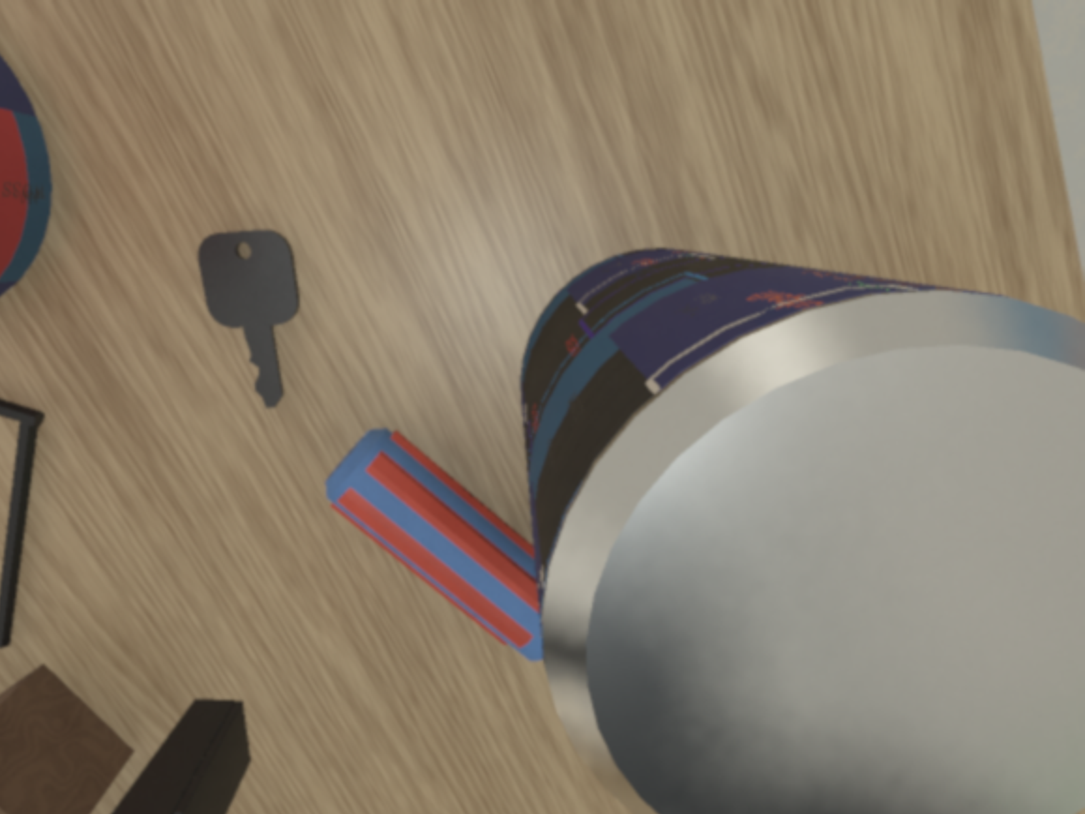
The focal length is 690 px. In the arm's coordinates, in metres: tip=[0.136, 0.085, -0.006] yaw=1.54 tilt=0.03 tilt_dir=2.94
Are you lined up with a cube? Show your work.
Cube: at (2, 786)
Spot straight below the gripper: (502, 606)
Gap right in the image ≈ -0.133 m
Gap up in the image ≈ -0.050 m
Image right, in the arm's axes = (cos(yaw), sin(yaw)) = (cos(1.54), sin(1.54)) = (0.031, 1.000)
Image up, in the arm's axes = (-sin(yaw), cos(yaw)) = (-1.000, 0.031)
Move = gap right × image right + gap up × image up = -0.133 × (0.031, 1.000) + (-0.050) × (-1.000, 0.031) = (0.046, -0.135) m
Target = tip + move = (0.136, 0.085) + (0.046, -0.135) = (0.182, -0.050) m
Length of the move = √(0.046² + (-0.135)²) = 0.143 m
Lined up (within 0.02 m)? 0.143 ≥ 0.02, so no
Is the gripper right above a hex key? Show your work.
Hex key: at (19, 490)
Spot straight below the gripper: (502, 606)
Gap right in the image ≈ -0.134 m
Gap up in the image ≈ 0.022 m
Image right, in the arm's axes = (cos(yaw), sin(yaw)) = (cos(1.54), sin(1.54)) = (0.031, 1.000)
Image up, in the arm's axes = (-sin(yaw), cos(yaw)) = (-1.000, 0.031)
Move = gap right × image right + gap up × image up = -0.134 × (0.031, 1.000) + 0.022 × (-1.000, 0.031) = (-0.026, -0.133) m
Target = tip + move = (0.136, 0.085) + (-0.026, -0.133) = (0.110, -0.048) m
Length of the move = √((-0.026)² + (-0.133)²) = 0.136 m
Lined up (within 0.02 m)? 0.136 ≥ 0.02, so no
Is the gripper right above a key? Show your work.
Key: at (252, 295)
Spot straight below the gripper: (502, 606)
Gap right in the image ≈ -0.064 m
Gap up in the image ≈ 0.075 m
Image right, in the arm's axes = (cos(yaw), sin(yaw)) = (cos(1.54), sin(1.54)) = (0.031, 1.000)
Image up, in the arm's axes = (-sin(yaw), cos(yaw)) = (-1.000, 0.031)
Move = gap right × image right + gap up × image up = -0.064 × (0.031, 1.000) + 0.075 × (-1.000, 0.031) = (-0.077, -0.062) m
Target = tip + move = (0.136, 0.085) + (-0.077, -0.062) = (0.059, 0.023) m
Length of the move = √((-0.077)² + (-0.062)²) = 0.099 m
Lined up (within 0.02 m)? 0.099 ≥ 0.02, so no
